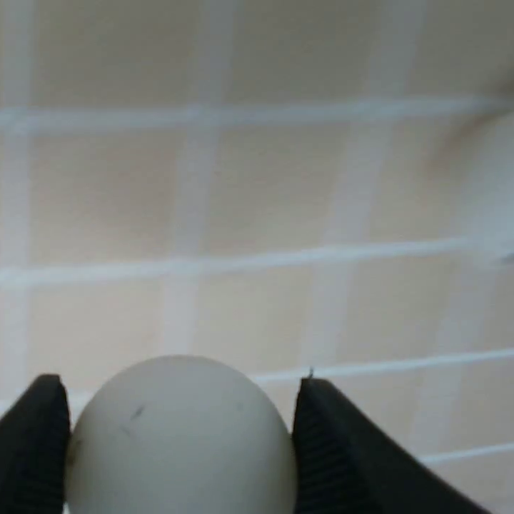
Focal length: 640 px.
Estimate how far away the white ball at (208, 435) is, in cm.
10.9
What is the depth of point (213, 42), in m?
0.158
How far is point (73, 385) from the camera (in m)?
0.192
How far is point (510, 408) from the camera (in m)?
0.225
